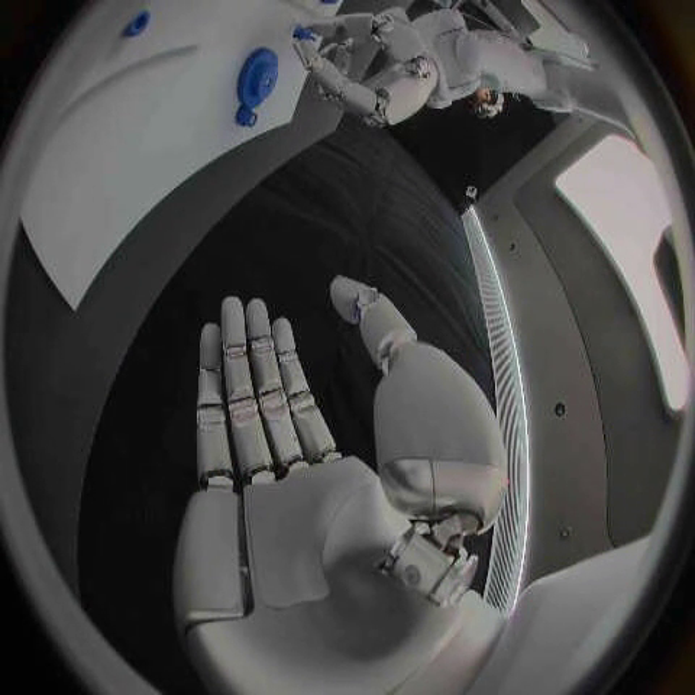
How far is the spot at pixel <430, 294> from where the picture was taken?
Around 1307 millimetres.
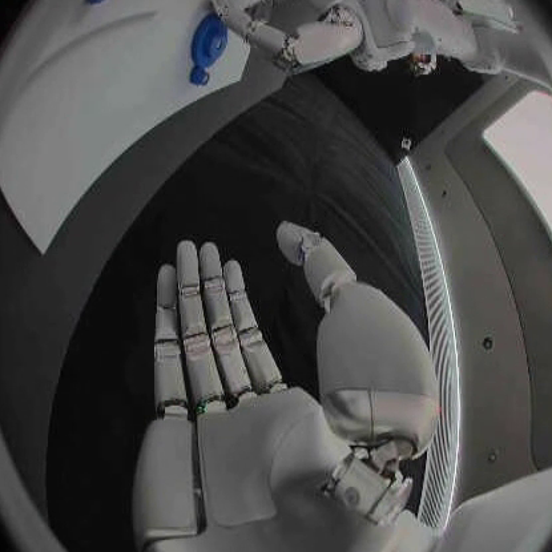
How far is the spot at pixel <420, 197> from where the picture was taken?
Around 2052 millimetres.
